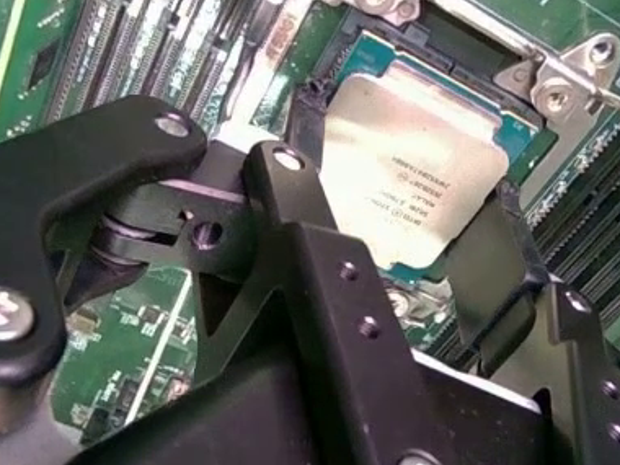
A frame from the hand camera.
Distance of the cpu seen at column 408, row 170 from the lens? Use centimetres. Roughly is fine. approx. 14 cm
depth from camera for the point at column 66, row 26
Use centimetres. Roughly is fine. approx. 14 cm
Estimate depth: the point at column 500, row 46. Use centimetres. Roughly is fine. approx. 14 cm
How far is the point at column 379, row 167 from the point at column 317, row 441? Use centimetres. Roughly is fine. approx. 8 cm
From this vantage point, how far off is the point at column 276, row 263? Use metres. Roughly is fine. approx. 0.09 m
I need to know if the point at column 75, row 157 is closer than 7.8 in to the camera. yes
